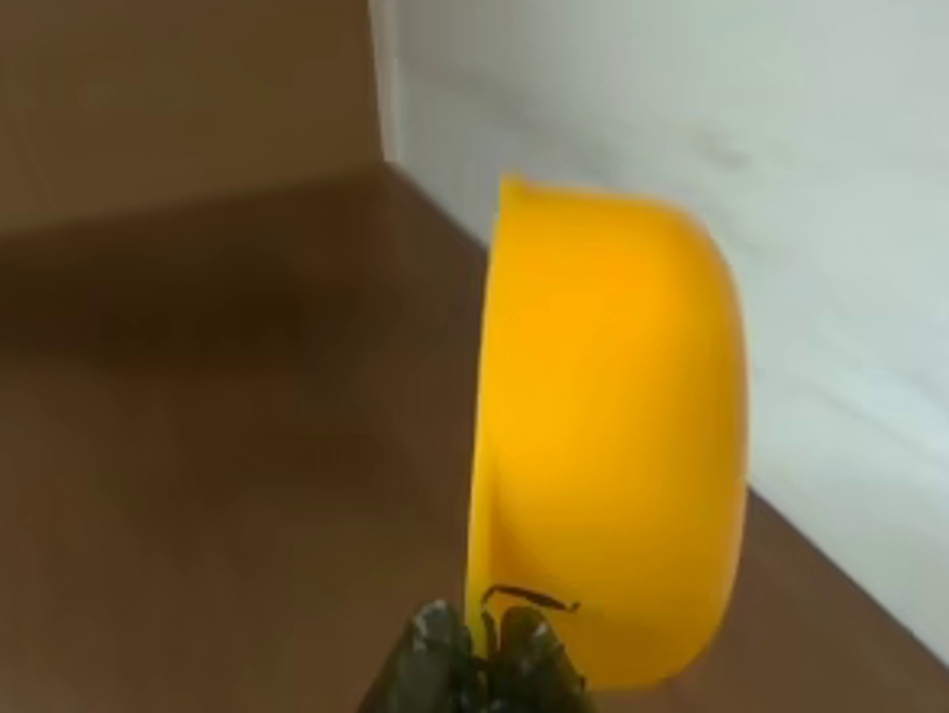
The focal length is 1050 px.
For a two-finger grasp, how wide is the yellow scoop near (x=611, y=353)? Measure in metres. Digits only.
0.026
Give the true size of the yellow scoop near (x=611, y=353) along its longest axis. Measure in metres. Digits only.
0.049
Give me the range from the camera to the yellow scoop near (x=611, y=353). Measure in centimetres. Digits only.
10.3
